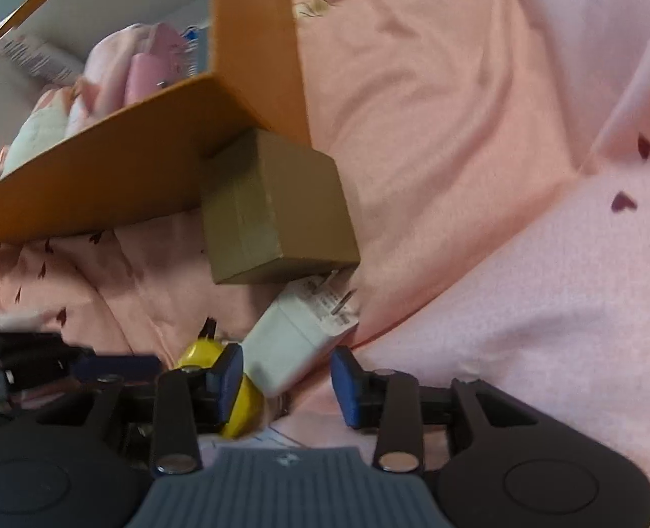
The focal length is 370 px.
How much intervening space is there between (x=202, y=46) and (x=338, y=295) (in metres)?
0.156

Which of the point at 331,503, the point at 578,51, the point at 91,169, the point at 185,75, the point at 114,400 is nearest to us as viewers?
the point at 331,503

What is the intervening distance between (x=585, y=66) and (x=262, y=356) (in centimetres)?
20.6

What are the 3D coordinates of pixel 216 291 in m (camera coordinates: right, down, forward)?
(-0.062, 0.016, 0.212)

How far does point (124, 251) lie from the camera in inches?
9.87

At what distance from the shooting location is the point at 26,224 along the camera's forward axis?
0.223 metres

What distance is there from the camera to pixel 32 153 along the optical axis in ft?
0.694

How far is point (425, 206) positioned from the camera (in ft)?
0.565

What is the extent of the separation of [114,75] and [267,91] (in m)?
0.099

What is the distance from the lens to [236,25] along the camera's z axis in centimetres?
13.7

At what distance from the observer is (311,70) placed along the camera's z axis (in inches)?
8.79

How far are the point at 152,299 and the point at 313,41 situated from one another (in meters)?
0.207

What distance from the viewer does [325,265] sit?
0.567ft

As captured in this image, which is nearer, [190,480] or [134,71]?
[190,480]

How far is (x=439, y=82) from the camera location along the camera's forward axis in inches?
7.42

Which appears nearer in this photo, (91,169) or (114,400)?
(114,400)

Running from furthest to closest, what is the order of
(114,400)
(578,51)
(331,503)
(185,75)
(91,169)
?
(185,75)
(91,169)
(578,51)
(114,400)
(331,503)

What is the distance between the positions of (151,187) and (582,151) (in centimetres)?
23.2

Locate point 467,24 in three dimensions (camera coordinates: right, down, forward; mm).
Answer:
(93, -148, 189)

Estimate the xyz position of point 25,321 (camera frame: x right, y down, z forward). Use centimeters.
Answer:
(-21.0, 4.2, 20.3)

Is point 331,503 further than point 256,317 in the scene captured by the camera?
No

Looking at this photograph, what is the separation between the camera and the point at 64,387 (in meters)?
0.176

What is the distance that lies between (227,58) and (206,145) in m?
0.048
